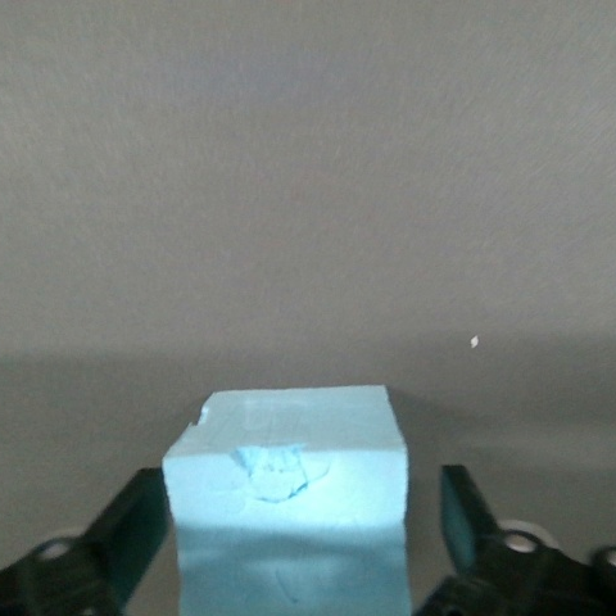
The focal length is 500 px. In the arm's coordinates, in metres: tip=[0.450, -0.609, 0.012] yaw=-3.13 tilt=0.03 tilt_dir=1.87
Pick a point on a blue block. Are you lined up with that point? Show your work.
Blue block: at (289, 481)
Going straight down, the gripper lands at: (305, 501)
Error right in the image ≈ -0.002 m
Error up in the image ≈ 0.022 m
Image right, in the arm's axes = (cos(yaw), sin(yaw)) = (cos(-3.13), sin(-3.13)) = (-1.000, -0.012)
Image up, in the arm's axes = (-sin(yaw), cos(yaw)) = (0.012, -1.000)
Move = error right × image right + error up × image up = -0.002 × (-1.000, -0.012) + 0.022 × (0.012, -1.000) = (0.002, -0.022) m
New position = tip + move = (0.450, -0.609) + (0.002, -0.022) = (0.452, -0.631) m
Length of the move = √(0.002² + (-0.022)²) = 0.022 m
Lined up (within 0.02 m)? 0.022 ≥ 0.02, so no
